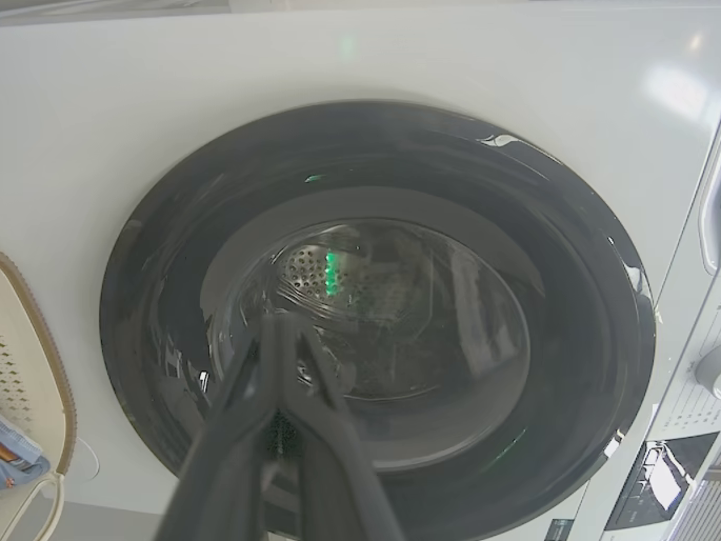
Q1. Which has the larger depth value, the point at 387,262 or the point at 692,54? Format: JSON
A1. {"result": "point at 387,262"}

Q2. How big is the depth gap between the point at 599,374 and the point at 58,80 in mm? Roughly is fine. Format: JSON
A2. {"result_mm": 107}

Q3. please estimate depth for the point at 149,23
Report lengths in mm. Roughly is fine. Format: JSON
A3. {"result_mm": 329}

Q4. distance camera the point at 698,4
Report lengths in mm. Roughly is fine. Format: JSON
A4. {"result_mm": 323}

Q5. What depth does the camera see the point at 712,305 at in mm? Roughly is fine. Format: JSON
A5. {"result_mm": 448}

